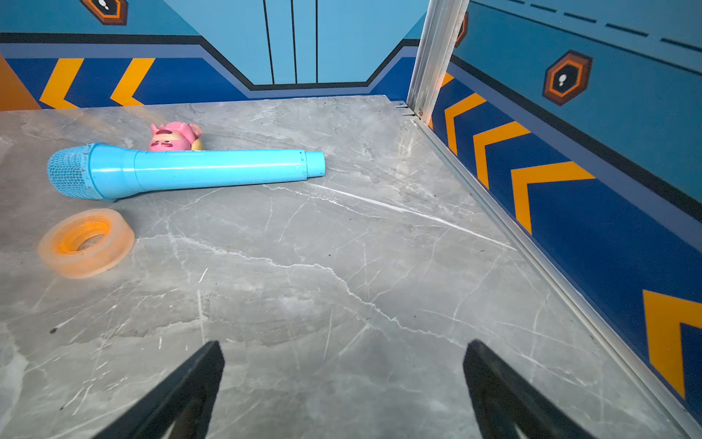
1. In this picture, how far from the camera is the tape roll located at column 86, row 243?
Estimated at 19.7 cm.
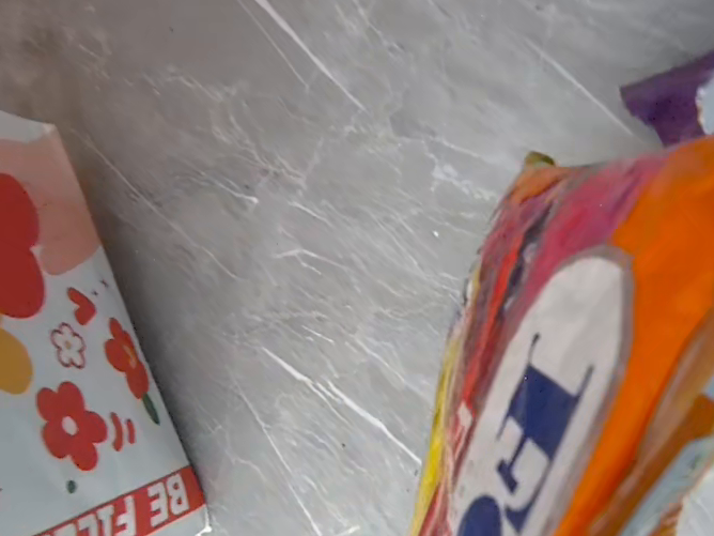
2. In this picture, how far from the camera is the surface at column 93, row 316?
Estimated at 33.7 cm.
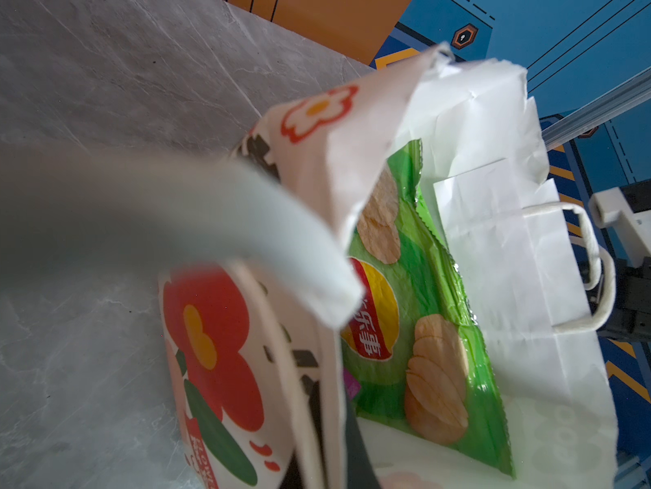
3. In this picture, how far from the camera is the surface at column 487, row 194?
Estimated at 16.4 cm.
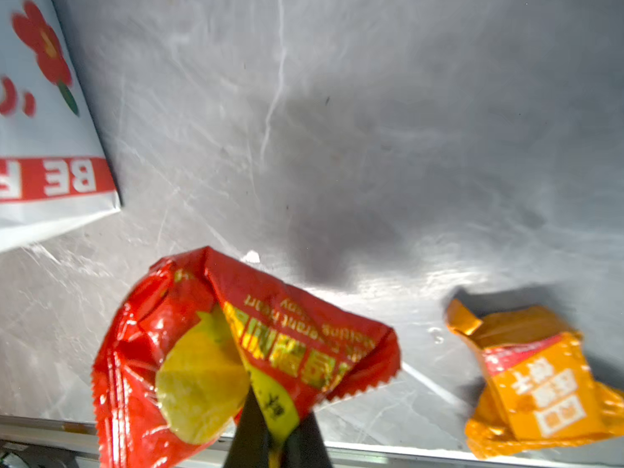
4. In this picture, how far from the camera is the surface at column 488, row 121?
Estimated at 12.1 cm.
